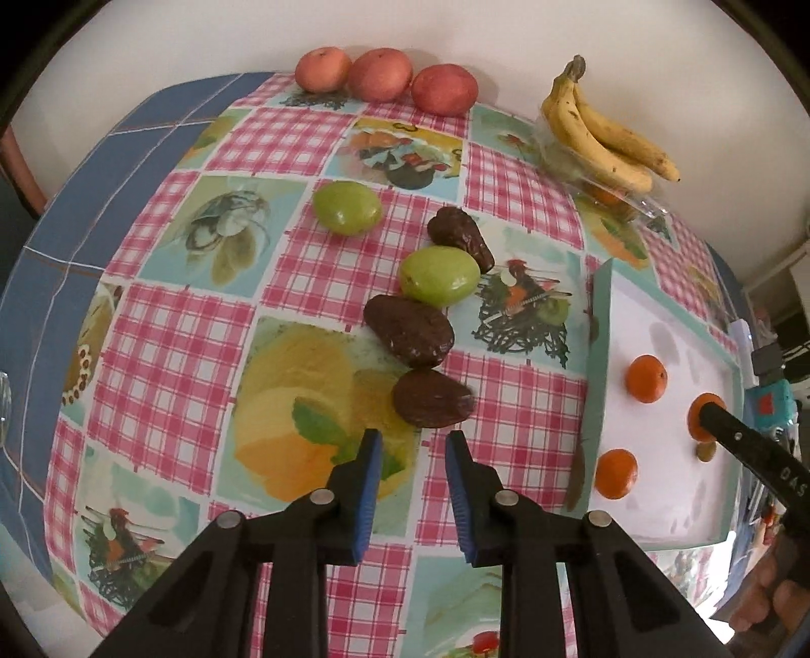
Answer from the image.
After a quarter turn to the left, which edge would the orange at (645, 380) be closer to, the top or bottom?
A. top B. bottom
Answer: A. top
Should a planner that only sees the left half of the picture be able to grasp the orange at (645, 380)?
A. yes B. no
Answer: B. no
